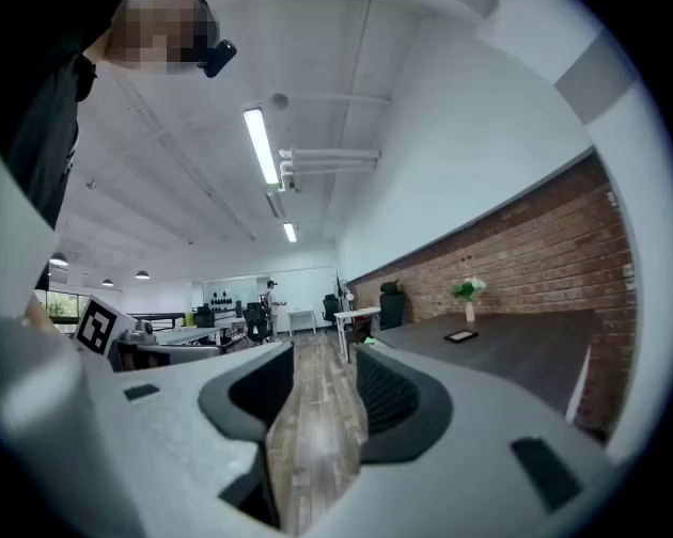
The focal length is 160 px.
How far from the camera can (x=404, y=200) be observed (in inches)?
64.46

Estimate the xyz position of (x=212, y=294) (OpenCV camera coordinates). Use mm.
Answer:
(-3955, 811, 4334)

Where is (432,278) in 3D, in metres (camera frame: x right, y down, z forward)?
(1.005, 0.096, 1.572)

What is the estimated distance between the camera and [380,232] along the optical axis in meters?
2.323

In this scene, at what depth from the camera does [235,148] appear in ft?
6.082

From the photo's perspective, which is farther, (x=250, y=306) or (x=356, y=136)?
(x=250, y=306)

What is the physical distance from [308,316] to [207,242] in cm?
421.8

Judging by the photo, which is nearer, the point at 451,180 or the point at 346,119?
the point at 451,180

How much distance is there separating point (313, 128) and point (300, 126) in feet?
0.601

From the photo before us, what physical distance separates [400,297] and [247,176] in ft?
10.647

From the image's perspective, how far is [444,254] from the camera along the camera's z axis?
1.362 metres

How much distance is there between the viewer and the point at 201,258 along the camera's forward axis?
4379mm

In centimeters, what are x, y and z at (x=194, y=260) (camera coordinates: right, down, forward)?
(-469.9, -26.4, 430.7)

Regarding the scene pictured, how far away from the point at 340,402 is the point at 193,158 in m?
3.871

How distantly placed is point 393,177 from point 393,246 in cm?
84.7

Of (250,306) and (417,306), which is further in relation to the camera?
(250,306)

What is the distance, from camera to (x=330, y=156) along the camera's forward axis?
1.891 m

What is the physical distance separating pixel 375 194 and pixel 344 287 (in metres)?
3.302

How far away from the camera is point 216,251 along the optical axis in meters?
4.556

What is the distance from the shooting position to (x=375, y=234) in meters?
2.528

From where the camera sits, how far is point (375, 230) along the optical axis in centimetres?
250.6

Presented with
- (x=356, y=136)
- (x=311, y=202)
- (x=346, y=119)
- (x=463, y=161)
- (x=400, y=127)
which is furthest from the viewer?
(x=311, y=202)

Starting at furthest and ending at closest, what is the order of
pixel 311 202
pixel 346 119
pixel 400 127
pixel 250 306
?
pixel 311 202 > pixel 250 306 > pixel 346 119 > pixel 400 127
